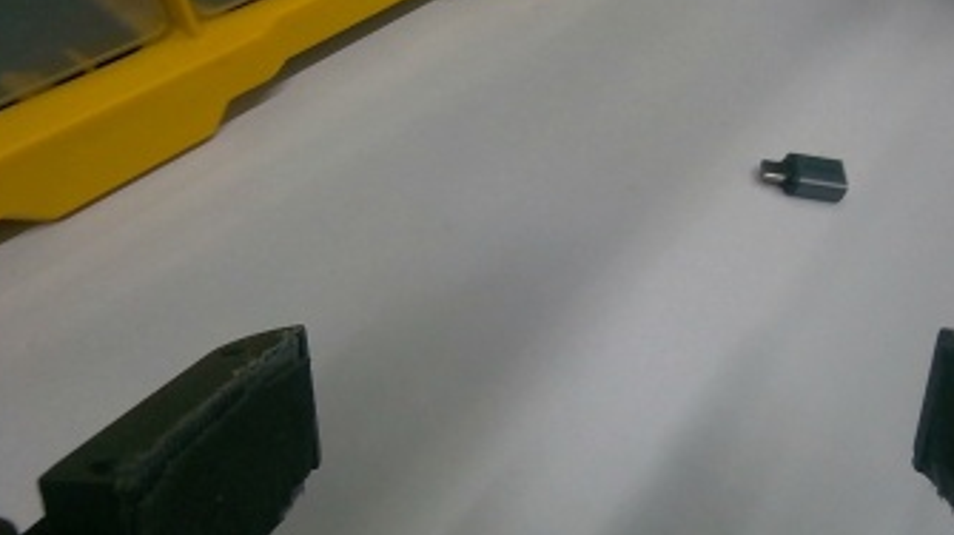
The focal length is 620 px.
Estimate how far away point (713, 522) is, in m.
0.141
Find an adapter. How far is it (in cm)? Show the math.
Position in the image: (807, 175)
Edge pixels: (758, 169), (846, 183)
Span in the image = sqrt((846 - 758)**2 + (183 - 169)**2) = 89 px
Physical span ~ 2.8 cm
Distance from the camera = focal length * physical span / span in the image = 620 * 2.8 / 89 = 19.5 cm
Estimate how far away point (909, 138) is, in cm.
23.0
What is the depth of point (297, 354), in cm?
8.3
